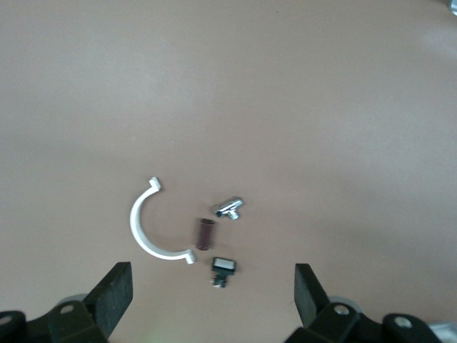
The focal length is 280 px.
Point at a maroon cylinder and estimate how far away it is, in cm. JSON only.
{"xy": [207, 224], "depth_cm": 56.6}
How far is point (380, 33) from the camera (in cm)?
51.6
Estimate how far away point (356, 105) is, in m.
0.540
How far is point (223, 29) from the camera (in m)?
0.525
